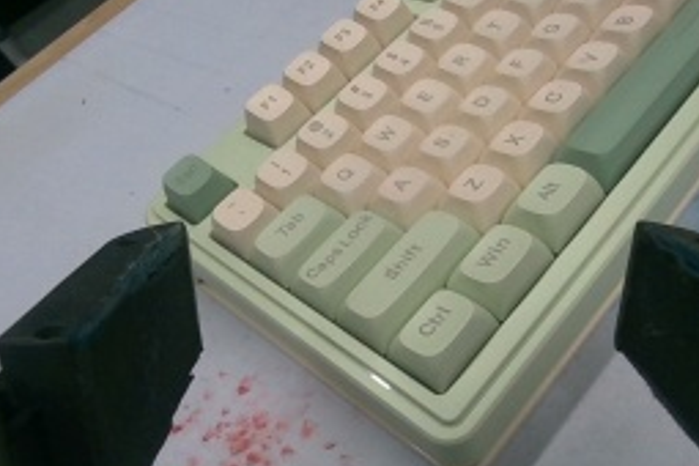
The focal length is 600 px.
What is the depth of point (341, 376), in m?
0.15
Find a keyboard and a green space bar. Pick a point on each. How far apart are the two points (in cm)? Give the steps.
Keyboard: pixel (508, 113), depth ≈ 17.6 cm
Green space bar: pixel (609, 138), depth ≈ 15.7 cm
Gap in the image plane ≈ 2.6 cm
Depth gap = 17.6 − 15.7 = 1.9 cm
Straight-line distance = √(gap in the image plane² + depth gap²) = √(2.6² + 1.9²) = 3.2 cm
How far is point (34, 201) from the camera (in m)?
0.29
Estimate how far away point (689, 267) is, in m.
0.09
